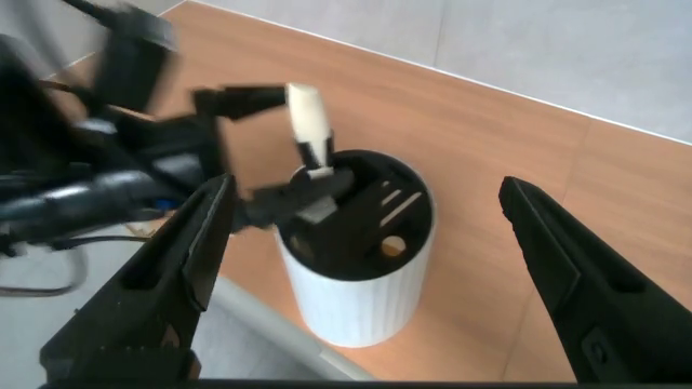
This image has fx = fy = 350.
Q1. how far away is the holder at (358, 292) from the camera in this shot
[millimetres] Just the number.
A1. 319

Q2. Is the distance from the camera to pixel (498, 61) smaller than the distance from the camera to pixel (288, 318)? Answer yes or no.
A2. No

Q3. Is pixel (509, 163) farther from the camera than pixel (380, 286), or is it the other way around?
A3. pixel (509, 163)

